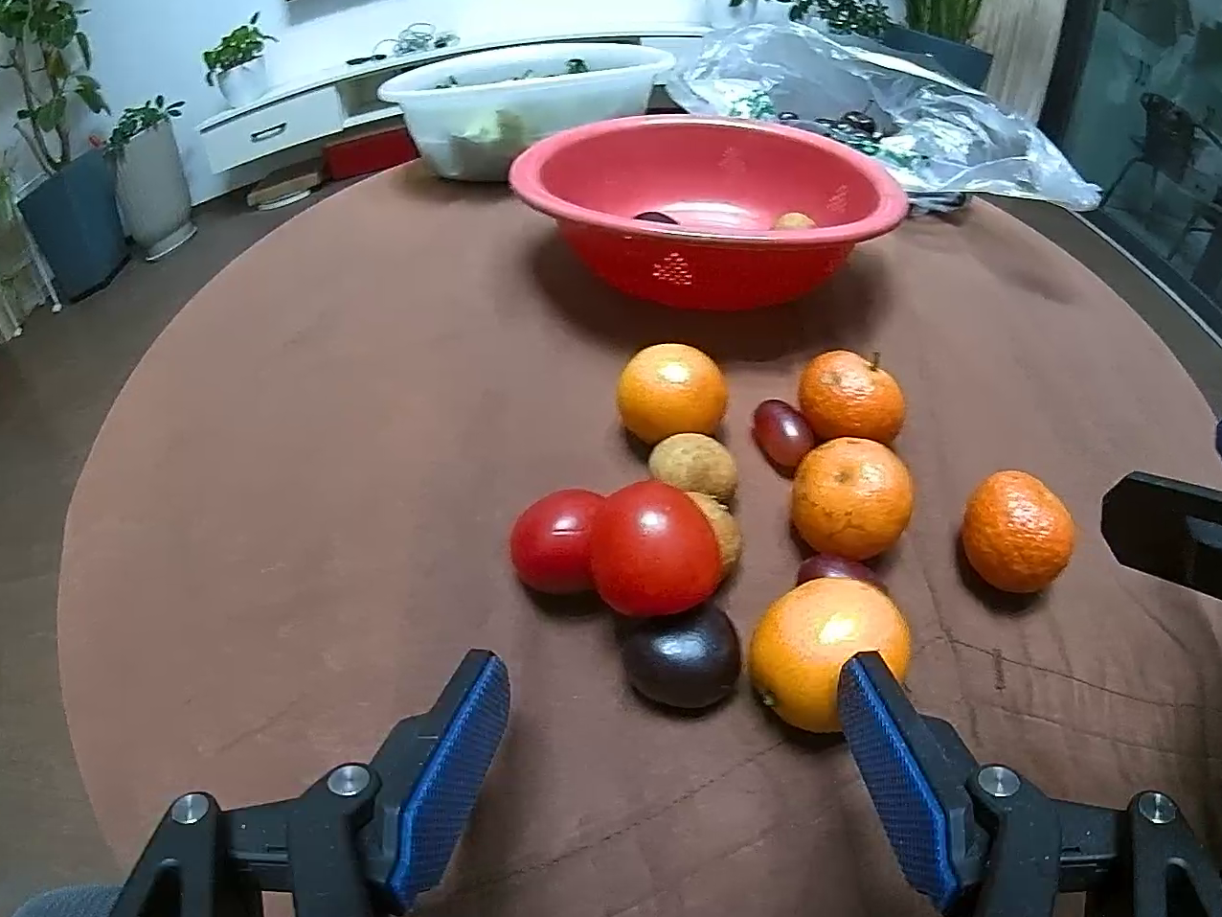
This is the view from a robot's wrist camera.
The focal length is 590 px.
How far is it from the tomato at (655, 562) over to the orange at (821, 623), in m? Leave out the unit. 0.040
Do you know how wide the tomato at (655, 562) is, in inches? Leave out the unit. 1.1
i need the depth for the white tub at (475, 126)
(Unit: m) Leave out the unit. 0.322
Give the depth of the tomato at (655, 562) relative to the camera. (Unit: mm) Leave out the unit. 132
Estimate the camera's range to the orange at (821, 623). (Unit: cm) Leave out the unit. 13.1
